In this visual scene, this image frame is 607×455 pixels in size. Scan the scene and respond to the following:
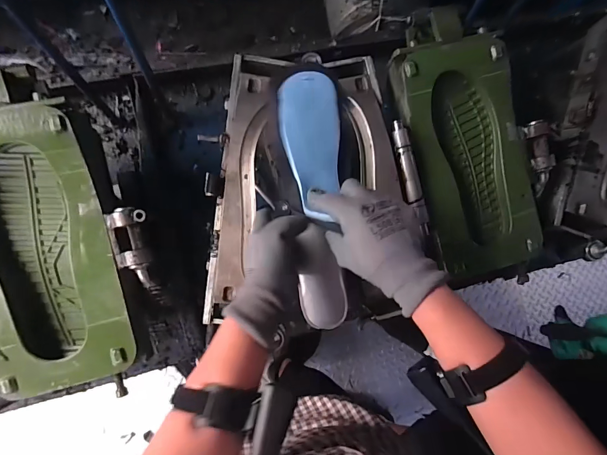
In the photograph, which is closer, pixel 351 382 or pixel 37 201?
pixel 37 201

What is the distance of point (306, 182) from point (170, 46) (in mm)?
1219

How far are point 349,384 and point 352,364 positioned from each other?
0.249 ft

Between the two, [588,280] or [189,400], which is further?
[588,280]

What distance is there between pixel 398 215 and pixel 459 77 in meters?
0.276

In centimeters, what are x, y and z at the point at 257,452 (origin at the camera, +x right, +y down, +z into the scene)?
(-4.2, 20.8, 31.4)

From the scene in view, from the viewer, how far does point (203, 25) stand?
1362mm

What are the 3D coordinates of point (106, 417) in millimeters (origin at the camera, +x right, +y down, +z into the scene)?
(-671, 658, 1226)

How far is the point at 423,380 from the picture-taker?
360 millimetres

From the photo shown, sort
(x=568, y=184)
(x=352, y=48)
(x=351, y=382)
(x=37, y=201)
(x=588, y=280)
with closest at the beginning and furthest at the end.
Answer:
(x=37, y=201) → (x=568, y=184) → (x=352, y=48) → (x=351, y=382) → (x=588, y=280)

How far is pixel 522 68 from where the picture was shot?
2.400ft

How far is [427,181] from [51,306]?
1.768ft

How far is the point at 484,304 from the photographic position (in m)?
1.398

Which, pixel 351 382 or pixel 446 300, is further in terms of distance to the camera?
pixel 351 382

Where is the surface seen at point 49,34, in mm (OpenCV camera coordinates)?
(-842, -639, 1306)

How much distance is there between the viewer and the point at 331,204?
1.285ft

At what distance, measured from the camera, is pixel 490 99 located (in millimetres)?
541

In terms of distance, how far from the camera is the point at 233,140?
19.30 inches

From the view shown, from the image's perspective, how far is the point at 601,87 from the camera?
578 millimetres

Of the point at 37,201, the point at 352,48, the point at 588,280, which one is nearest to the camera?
the point at 37,201

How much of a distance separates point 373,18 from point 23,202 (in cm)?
86.0

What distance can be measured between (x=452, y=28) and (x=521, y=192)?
0.262 meters

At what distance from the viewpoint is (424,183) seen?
20.06 inches
